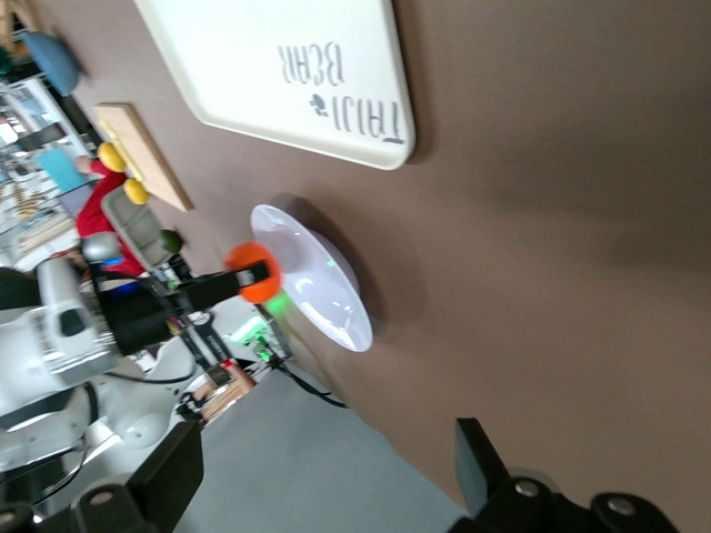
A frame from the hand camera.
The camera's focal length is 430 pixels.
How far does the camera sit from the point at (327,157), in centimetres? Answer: 39.1
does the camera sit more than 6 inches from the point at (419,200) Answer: yep
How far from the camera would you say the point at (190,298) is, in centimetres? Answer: 47.2
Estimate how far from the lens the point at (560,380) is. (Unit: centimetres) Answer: 32.7
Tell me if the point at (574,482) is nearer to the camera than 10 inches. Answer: nope
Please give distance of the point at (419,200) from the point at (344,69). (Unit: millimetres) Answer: 107
